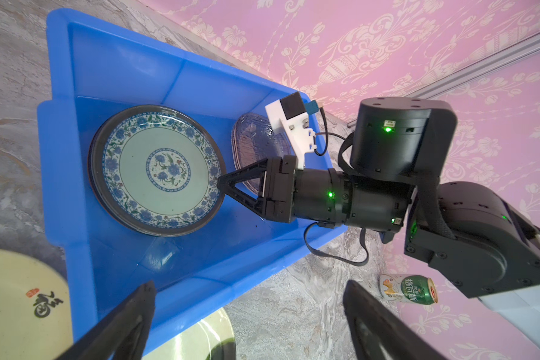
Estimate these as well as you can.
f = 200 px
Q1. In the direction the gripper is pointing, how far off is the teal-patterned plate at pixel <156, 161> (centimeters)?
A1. 16.4 centimeters

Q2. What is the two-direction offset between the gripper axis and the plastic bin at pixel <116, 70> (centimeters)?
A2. left 13.3 centimeters; up 8.6 centimeters

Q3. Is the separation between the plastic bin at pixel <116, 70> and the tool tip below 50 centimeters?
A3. yep

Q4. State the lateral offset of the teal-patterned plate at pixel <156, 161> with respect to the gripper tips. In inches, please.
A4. left 4.3 inches

